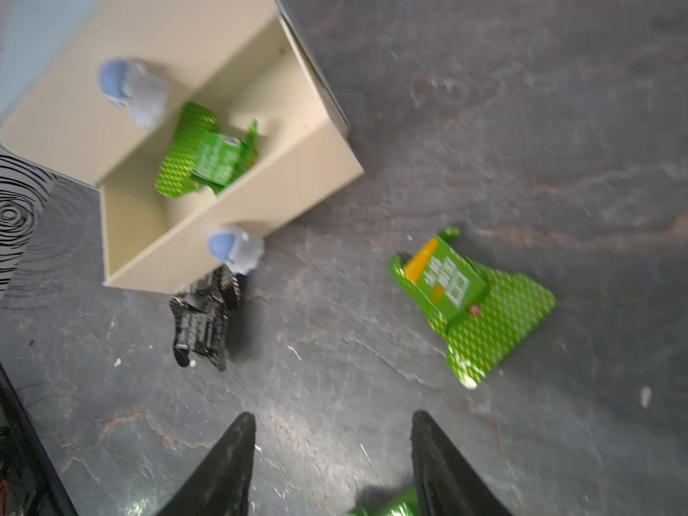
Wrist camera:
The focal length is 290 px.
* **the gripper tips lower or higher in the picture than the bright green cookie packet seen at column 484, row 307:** Lower
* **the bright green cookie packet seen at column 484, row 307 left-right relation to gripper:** Right
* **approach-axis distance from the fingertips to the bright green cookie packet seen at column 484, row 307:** 0.08 m
